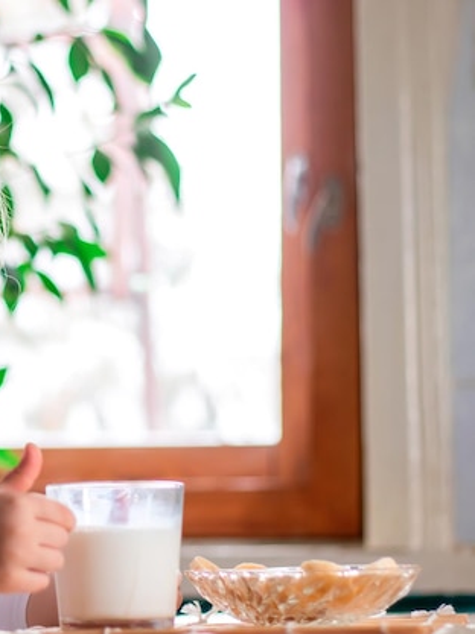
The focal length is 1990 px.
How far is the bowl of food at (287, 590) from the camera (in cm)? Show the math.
Endpoints: (186, 578), (416, 578)
True span ≈ 13.4 cm
Span in pixels = 416 − 186 = 230 px
Distance from the camera = focal length × true span / span in pixels = 1990 × 13.4 / 230 = 115.9 cm
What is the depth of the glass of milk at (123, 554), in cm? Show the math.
Endpoints: (114, 481), (114, 627)
True span ≈ 8.5 cm
Span in pixels = 627 − 481 = 146 px
Distance from the camera = focal length × true span / span in pixels = 1990 × 8.5 / 146 = 115.9 cm
